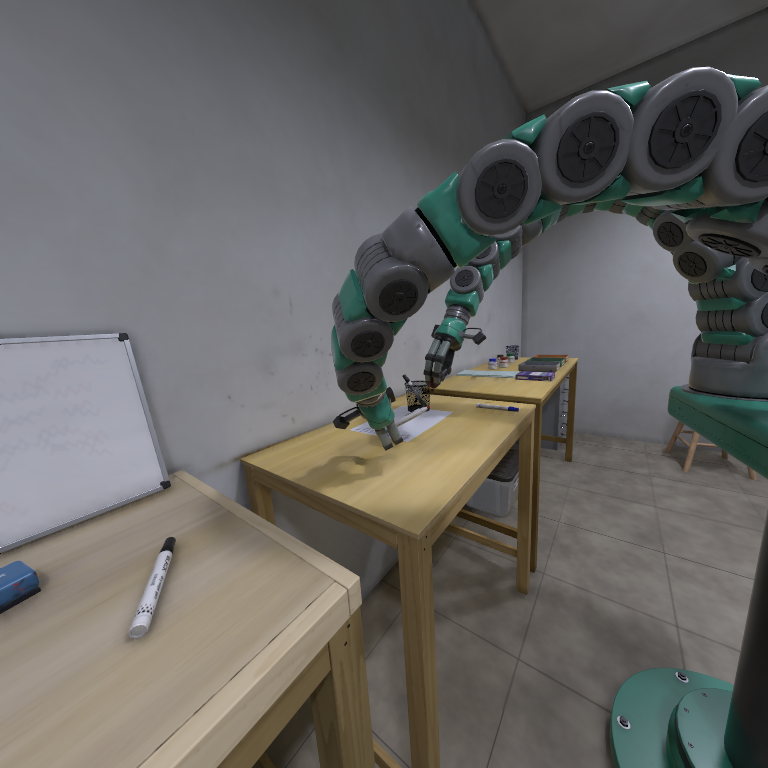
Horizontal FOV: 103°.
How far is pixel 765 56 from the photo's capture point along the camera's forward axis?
1.772 metres

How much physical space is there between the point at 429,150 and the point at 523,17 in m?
1.203

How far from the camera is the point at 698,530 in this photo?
1.446 m

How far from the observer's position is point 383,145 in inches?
44.05

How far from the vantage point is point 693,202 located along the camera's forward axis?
1.018 feet

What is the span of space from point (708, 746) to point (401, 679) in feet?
2.304

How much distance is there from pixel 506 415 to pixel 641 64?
288.8 cm

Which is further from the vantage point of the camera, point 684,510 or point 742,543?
point 684,510

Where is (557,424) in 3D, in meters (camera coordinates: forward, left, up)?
(2.357, -1.348, -0.315)

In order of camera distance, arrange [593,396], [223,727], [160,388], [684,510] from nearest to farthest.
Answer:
[223,727]
[160,388]
[684,510]
[593,396]

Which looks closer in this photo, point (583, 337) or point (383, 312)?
point (383, 312)

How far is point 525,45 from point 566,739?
3.223 m

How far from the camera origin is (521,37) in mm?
1825

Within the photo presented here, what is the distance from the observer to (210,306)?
0.684 m

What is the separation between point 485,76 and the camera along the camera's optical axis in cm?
181.5

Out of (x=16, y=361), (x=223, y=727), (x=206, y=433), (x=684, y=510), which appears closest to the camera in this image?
(x=223, y=727)

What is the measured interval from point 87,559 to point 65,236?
50.4 cm

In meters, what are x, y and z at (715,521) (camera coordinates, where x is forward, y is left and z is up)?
(1.499, -1.638, -0.679)

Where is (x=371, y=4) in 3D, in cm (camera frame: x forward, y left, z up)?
(102.4, 4.2, 128.1)

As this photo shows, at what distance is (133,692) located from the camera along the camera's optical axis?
0.244m

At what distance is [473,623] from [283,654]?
3.578 feet

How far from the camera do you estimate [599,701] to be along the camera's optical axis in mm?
836
